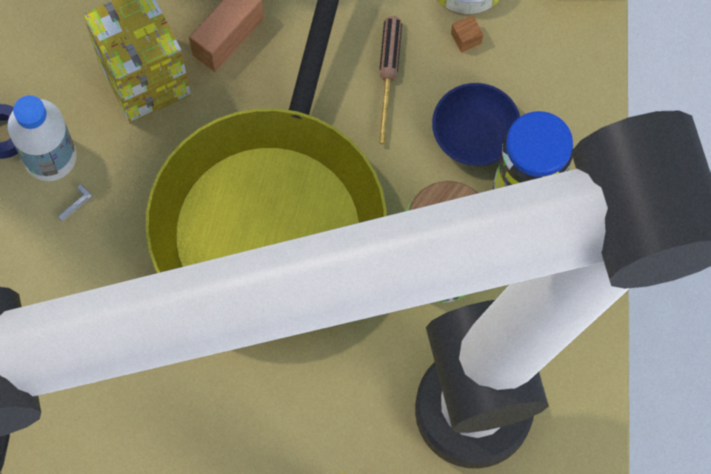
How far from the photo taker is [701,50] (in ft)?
9.337

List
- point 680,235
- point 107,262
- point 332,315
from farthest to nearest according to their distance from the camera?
point 107,262
point 332,315
point 680,235

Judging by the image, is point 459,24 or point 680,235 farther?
point 459,24

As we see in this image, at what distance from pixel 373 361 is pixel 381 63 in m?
0.317

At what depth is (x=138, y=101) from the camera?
1.775 m

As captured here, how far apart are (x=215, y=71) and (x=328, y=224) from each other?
0.208 m

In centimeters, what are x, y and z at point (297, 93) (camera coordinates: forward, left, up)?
(177.4, 5.9, 14.6)

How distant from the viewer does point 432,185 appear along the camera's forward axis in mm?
1646

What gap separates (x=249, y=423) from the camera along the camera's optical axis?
1.713 metres

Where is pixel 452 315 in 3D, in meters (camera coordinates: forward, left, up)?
(1.525, -0.085, -0.068)

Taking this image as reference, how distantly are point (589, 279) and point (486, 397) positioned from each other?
0.270 metres

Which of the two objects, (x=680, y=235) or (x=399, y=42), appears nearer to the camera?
(x=680, y=235)

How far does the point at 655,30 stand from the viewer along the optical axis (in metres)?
2.857

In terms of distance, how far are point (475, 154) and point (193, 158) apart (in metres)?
0.290

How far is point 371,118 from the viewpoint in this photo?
5.959 ft

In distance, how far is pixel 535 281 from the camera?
1.325 metres

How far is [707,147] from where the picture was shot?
2.792 m
